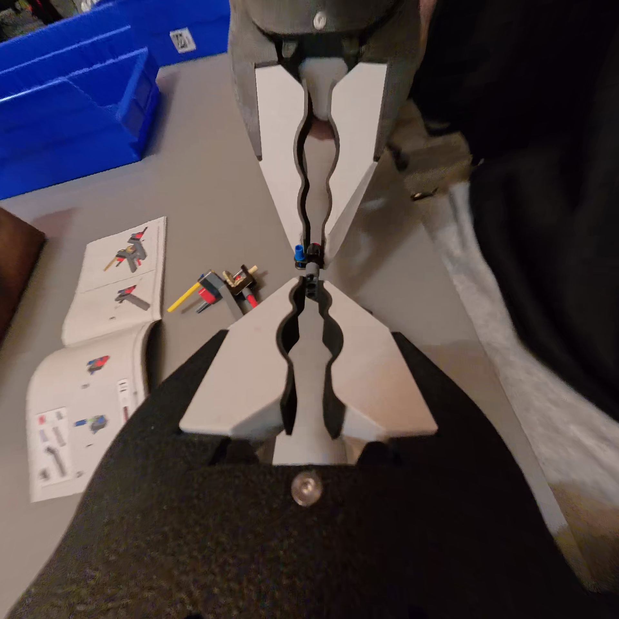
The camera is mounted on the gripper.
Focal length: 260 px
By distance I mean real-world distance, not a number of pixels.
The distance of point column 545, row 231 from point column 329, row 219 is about 17.5 centimetres.
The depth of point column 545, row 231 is 19.7 centimetres.
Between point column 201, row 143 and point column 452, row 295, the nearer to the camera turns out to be point column 452, row 295.
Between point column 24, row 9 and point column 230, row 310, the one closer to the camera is point column 230, row 310.
